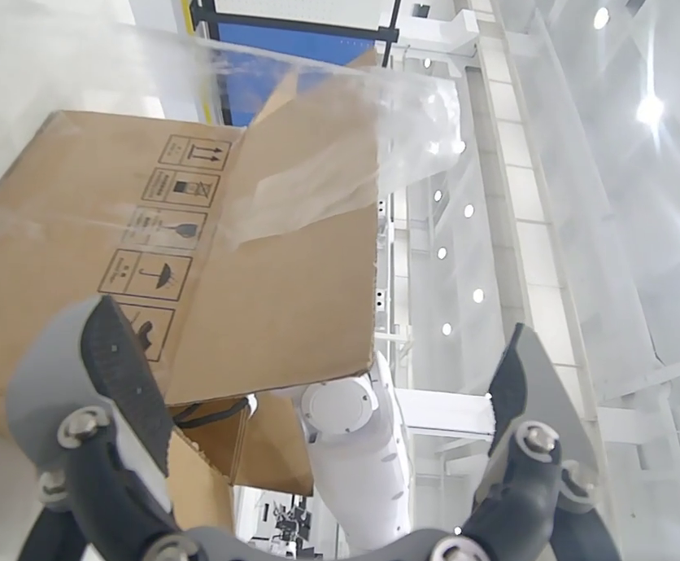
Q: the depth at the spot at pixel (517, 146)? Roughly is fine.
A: 651 centimeters
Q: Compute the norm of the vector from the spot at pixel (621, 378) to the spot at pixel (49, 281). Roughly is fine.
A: 646 centimeters
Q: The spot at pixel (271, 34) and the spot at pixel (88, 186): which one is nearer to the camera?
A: the spot at pixel (88, 186)
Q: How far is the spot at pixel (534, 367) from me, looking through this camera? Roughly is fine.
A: 10 centimeters
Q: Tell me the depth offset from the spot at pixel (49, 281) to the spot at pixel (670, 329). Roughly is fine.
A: 447 centimeters
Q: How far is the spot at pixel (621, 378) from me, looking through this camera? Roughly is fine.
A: 518 centimeters
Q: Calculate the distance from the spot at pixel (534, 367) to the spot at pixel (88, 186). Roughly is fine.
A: 29 centimeters
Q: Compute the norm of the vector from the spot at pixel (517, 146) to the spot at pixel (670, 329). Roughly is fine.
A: 348 centimeters
